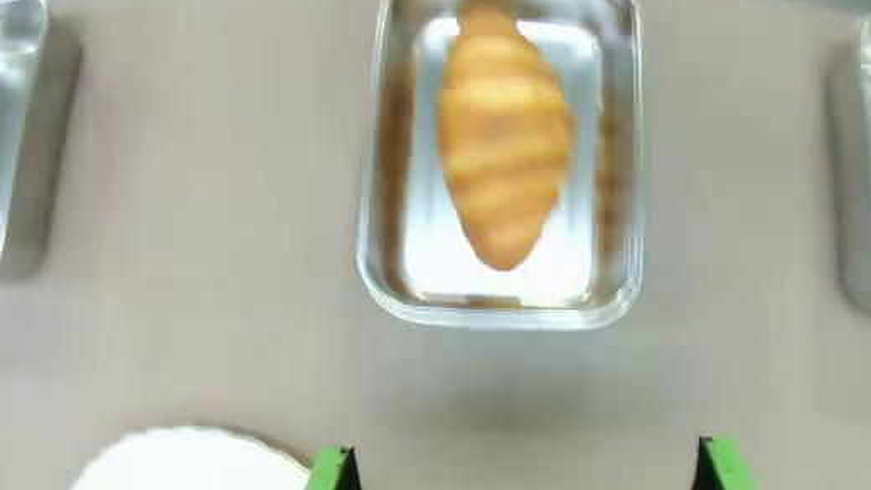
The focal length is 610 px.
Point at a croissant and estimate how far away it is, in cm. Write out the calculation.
Location: (501, 157)
Edge pixels: (438, 137), (571, 137)
Size in pixels = 571 - 438 = 133 px
Actual size ≈ 6.5 cm
Distance = focal length · actual size / size in pixels = 610 · 6.5 / 133 = 29.8 cm
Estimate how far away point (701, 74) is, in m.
0.332
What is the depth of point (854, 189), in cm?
30.4
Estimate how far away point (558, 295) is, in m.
0.320
